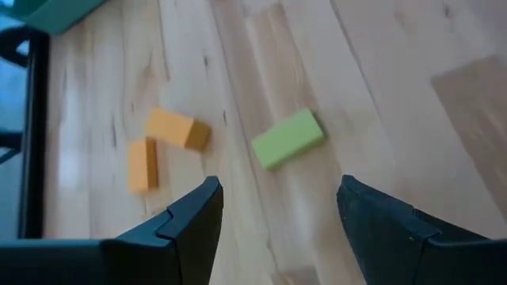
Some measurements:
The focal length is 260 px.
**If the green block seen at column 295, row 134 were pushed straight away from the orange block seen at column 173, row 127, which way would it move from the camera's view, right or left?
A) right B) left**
A) right

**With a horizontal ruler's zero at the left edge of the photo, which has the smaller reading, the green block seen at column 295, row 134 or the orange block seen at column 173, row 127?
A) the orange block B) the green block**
A) the orange block

